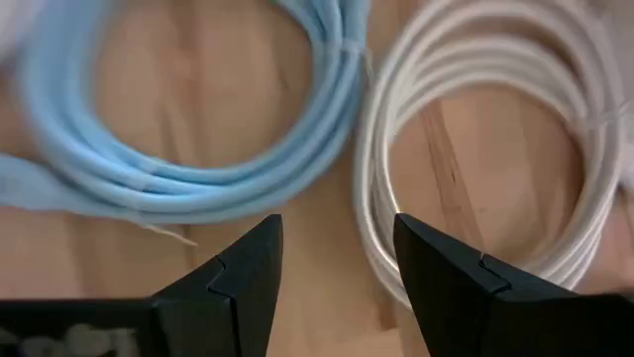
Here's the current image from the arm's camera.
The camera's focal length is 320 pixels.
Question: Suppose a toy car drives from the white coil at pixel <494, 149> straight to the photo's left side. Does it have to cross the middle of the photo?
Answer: Yes.

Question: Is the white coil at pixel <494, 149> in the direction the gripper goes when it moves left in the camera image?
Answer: No.

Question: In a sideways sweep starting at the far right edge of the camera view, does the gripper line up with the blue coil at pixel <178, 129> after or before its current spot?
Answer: After.

